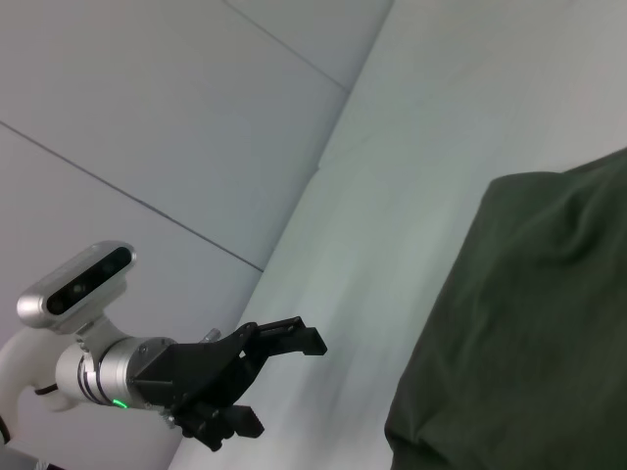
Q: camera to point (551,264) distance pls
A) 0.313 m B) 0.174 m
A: A
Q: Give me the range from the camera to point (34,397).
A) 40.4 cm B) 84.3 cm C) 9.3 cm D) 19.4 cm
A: B
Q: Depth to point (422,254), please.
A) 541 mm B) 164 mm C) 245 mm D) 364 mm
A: A
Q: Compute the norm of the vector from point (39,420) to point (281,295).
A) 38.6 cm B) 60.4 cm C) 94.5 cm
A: A
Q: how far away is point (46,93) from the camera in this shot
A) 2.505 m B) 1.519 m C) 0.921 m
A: C
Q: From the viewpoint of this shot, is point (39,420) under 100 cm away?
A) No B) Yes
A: B
